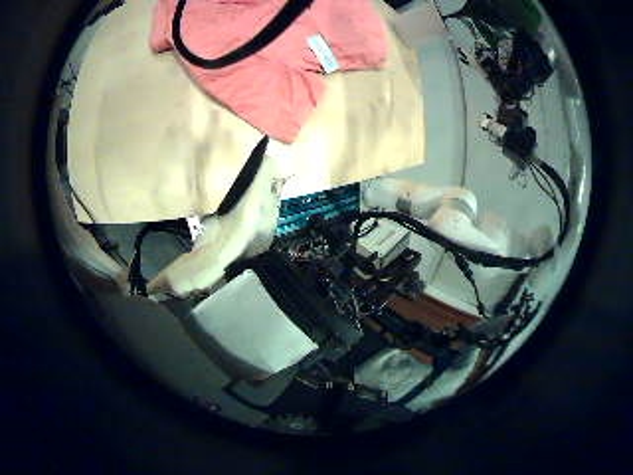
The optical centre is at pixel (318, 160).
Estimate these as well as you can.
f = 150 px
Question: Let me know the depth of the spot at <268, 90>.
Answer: roughly 23.8cm

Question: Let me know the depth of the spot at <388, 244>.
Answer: roughly 98.9cm

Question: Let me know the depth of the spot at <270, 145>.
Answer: roughly 26.4cm

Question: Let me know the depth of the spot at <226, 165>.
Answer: roughly 22.7cm

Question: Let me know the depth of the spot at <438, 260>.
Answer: roughly 86.7cm

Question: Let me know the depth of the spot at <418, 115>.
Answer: roughly 56.2cm

